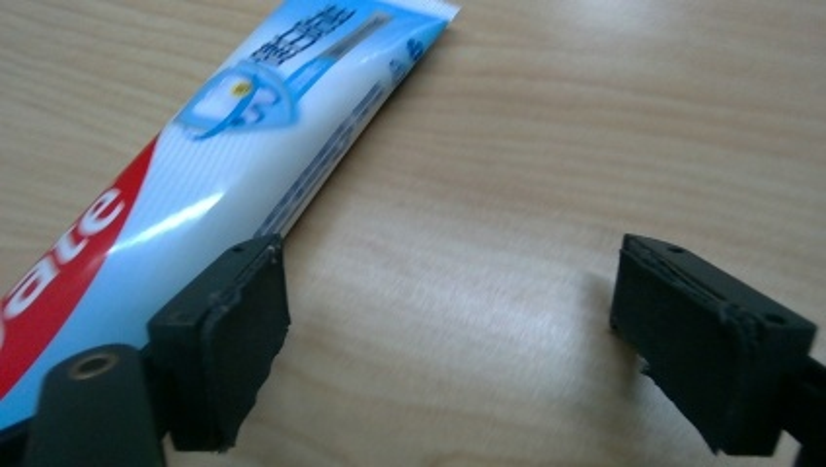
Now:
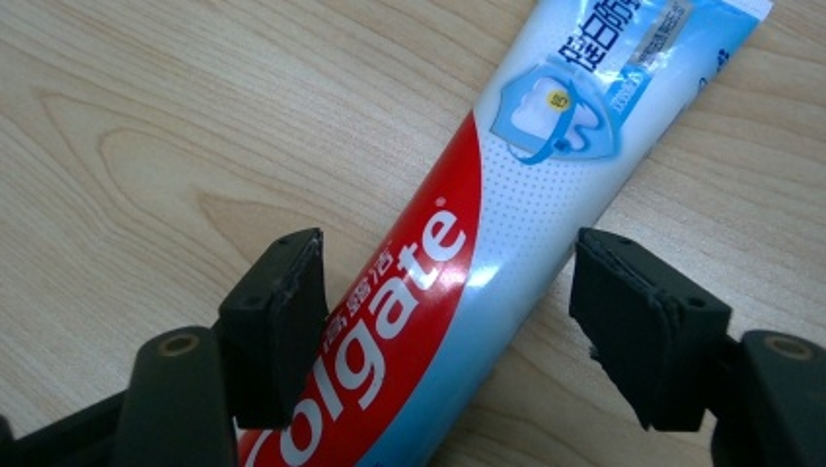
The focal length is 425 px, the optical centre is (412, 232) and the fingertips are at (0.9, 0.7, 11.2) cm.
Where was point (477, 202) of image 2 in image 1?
[142, 177]
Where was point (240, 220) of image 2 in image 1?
out of view
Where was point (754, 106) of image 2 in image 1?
[469, 86]
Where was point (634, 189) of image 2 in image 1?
[366, 169]
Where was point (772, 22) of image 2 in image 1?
[474, 26]
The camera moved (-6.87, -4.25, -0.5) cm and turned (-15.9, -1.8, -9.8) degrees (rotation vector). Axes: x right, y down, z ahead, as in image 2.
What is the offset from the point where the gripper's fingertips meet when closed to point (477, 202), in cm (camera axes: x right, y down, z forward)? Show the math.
In image 1: (142, 177)
Lens distortion: small
With the camera's turn undone = (142, 177) rotated by (15.9, 1.8, 9.8) degrees = (161, 3)
Disparity in x = 161 - 477 = -316 px
Pixels from centre = 161 - 412 = -251 px
Depth = (focal length * move right - pixels from centre * move ahead) / disparity = (425 * (-6.87) - (-251) * (-0.5)) / (-316) = (-2919.75 - 125.5) / (-316) = -3045.25 / (-316) = 9.6 cm
Right of the camera = (x - centre x) * depth / focal length = (477 - 412) * 9.6 / 425 = 1.5 cm
Down from the camera = (y - centre y) * depth / focal length = (202 - 232) * 9.6 / 425 = -0.7 cm
From the fingertips = (right, down, depth) - fingertips = (1.5, -0.7, 9.6) - (0.9, 0.7, 11.2) = (0.6, -1.4, -1.6) cm
Between the fingers? maybe
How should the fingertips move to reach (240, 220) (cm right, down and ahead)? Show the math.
In image 1: out of view, so can't triangulate
Depth ≈ 13.2 cm
Right of the camera = (x - centre x) * depth / focal length = (240 - 412) * 13.2 / 425 = -5.3 cm
Down from the camera = (y - centre y) * depth / focal length = (220 - 232) * 13.2 / 425 = -0.4 cm
From the fingertips = (right, down, depth) - fingertips = (-5.3, -0.4, 13.2) - (0.9, 0.7, 11.2) = (-6.2, -1.1, 2.0) cm
Between the fingers? no
